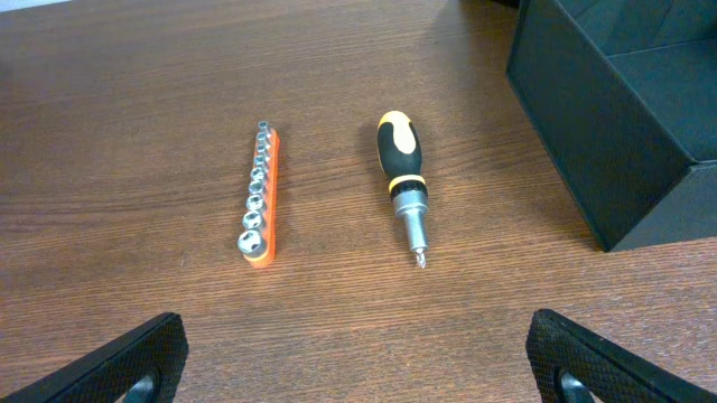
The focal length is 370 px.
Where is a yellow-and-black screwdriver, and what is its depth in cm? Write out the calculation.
Location: (399, 147)
Endpoints: (390, 192), (425, 186)
Span in the image = √((425 - 390)² + (192 - 186)²) = 36 px
Real span ≈ 2.3 cm
Distance = focal length × real span / span in the image = 370 × 2.3 / 36 = 23.6 cm
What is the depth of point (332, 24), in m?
0.402
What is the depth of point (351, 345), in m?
0.205
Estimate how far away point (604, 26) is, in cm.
28.9
